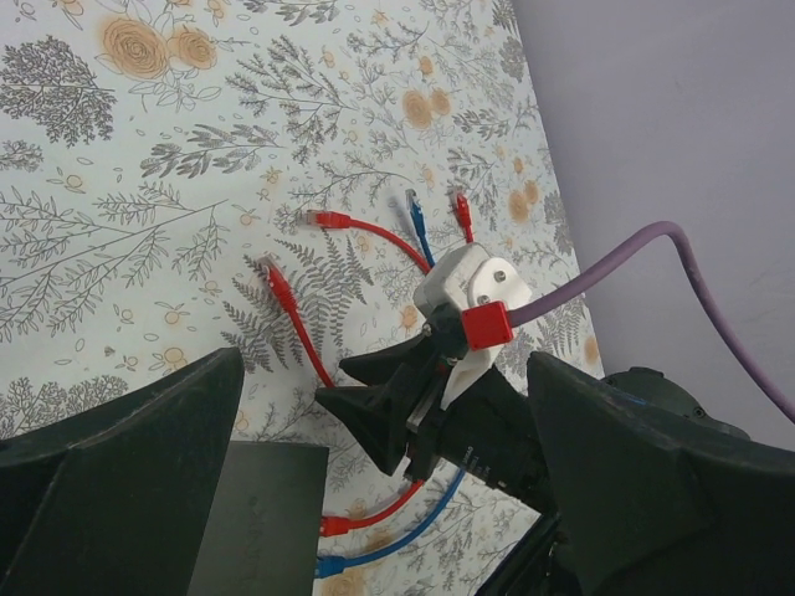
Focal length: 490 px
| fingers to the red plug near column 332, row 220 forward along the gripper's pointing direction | 219 millimeters |
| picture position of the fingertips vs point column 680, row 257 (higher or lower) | lower |
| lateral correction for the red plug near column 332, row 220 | left |
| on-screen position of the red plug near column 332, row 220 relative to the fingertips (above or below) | above |
